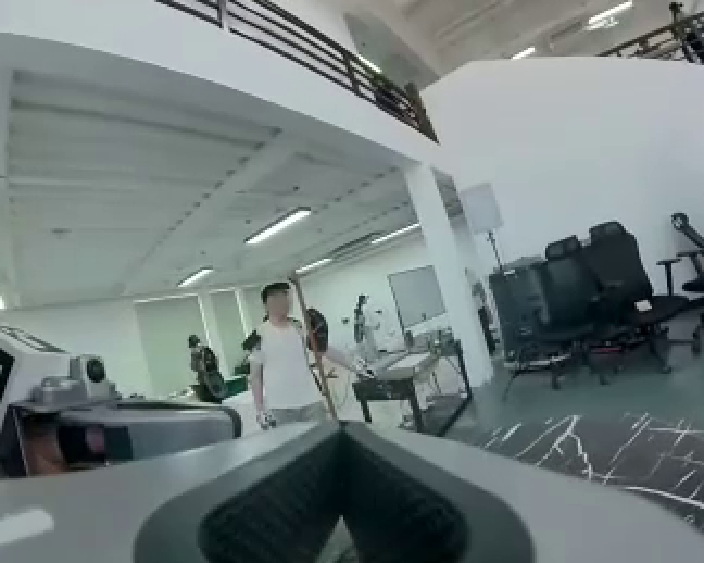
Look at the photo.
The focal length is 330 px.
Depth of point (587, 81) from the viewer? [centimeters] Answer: 286.9 centimeters
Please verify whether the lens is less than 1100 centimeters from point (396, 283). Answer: yes
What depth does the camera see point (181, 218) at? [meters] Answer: 3.537 meters
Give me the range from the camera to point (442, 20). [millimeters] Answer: 5551 millimeters
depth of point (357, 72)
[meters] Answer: 3.287 meters
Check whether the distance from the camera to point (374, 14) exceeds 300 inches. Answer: no
